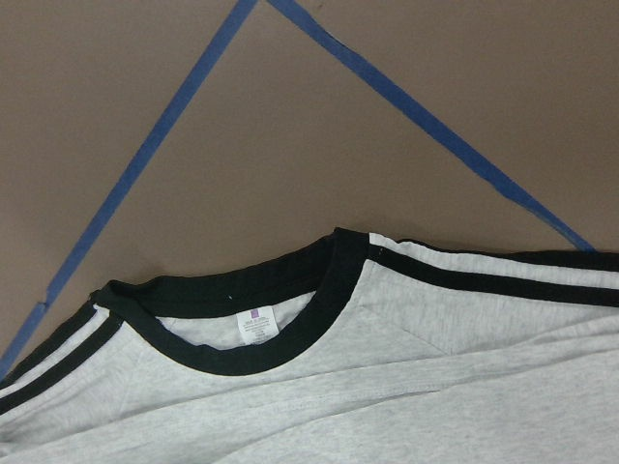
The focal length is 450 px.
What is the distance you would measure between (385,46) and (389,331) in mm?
173

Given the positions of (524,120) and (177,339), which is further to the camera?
(177,339)

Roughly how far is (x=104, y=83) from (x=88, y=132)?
3.5cm

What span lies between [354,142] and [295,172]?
0.134ft

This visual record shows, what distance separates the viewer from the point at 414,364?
0.931ft

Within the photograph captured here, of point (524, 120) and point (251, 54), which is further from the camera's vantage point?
point (251, 54)

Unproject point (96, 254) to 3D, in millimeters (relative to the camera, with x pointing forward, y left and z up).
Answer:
(311, 149, -17)

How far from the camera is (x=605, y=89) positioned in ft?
0.802

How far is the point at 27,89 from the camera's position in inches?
11.89

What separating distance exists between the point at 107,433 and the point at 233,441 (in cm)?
9.6

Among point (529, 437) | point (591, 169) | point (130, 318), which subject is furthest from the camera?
point (130, 318)

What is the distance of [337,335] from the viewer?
0.951 ft

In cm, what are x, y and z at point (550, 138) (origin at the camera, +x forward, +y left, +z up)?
(25.3, -13.6, 5.2)

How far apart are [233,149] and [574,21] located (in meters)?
0.207

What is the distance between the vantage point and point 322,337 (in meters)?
0.291

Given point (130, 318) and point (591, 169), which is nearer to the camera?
point (591, 169)

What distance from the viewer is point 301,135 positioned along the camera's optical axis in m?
0.276

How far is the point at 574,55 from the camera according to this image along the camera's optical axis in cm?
24.5

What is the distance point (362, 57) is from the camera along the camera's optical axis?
26.4 centimetres

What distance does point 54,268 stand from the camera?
12.53 inches

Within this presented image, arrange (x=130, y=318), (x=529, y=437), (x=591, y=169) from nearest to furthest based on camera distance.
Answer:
(x=591, y=169) < (x=529, y=437) < (x=130, y=318)

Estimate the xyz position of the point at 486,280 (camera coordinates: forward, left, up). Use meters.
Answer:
(0.268, -0.106, -0.030)

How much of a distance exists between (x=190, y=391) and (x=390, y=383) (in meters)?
0.139
